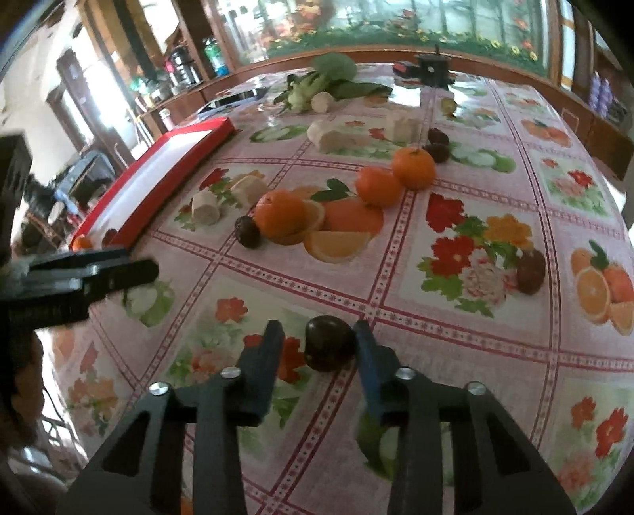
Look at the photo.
<question>To grasp the orange located at (x=377, y=186), what opening width is needed?
Options: 0.033 m | 0.019 m</question>
<answer>0.033 m</answer>
<question>Which is farther from the spot the photo was taken from, the orange located at (x=377, y=186) or the dark round fruit located at (x=329, y=351)?
Options: the dark round fruit | the orange</question>
<answer>the orange</answer>
